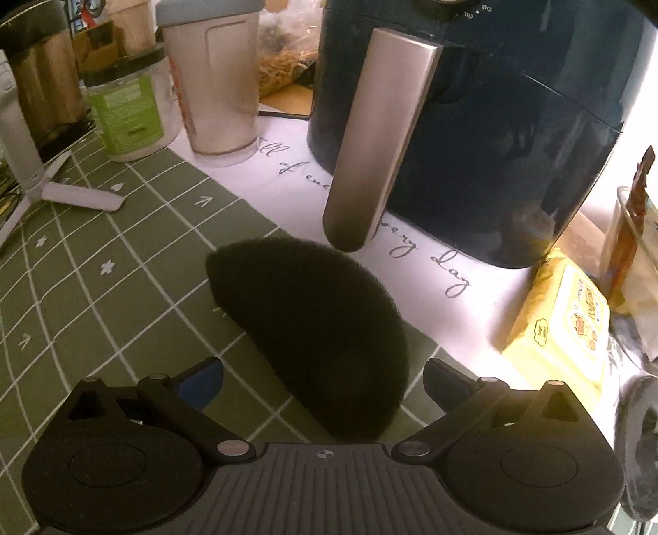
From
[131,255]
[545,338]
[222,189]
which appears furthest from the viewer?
[222,189]

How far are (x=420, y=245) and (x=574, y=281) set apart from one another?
134 mm

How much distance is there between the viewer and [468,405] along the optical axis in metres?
0.07

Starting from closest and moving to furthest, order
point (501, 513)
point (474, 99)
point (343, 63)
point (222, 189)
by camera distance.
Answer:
point (501, 513), point (474, 99), point (343, 63), point (222, 189)

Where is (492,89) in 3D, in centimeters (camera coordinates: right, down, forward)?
(9.0, -10.6, 12.2)

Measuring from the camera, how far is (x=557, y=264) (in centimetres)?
19.7

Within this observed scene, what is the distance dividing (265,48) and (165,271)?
350 millimetres

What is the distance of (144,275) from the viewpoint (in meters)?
0.19

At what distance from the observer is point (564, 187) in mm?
151

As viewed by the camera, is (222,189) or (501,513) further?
(222,189)

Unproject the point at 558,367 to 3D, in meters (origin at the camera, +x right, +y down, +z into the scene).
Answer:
(0.148, 0.051, 0.149)

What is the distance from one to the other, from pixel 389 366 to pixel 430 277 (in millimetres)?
103

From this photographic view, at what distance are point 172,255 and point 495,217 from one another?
23.1 cm

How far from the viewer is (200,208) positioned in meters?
0.23

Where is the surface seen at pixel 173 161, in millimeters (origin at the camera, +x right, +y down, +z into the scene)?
(-156, -129, 272)

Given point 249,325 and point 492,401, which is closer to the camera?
point 492,401

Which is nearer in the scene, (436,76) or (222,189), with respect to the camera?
(436,76)

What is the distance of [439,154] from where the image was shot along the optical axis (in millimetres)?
173

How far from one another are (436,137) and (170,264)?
0.648ft

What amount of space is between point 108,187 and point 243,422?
0.27 m

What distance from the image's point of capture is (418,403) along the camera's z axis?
16.4 centimetres

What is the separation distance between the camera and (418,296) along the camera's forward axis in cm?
20.6

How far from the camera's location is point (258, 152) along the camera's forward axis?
0.29 meters
